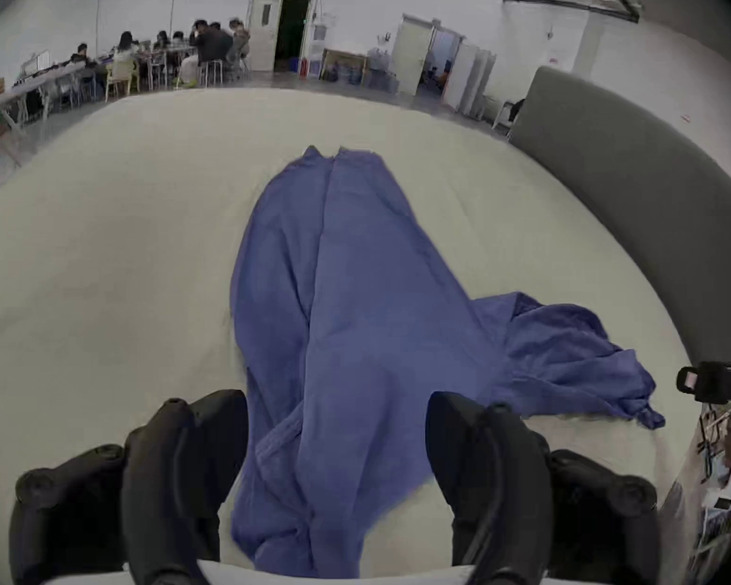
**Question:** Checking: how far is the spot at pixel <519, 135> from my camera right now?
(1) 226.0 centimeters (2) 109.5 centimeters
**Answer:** 2

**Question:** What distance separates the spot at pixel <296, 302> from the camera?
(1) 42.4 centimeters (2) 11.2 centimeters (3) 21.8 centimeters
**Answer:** 3

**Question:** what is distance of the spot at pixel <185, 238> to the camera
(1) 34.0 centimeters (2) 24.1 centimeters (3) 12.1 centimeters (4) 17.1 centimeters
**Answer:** 2

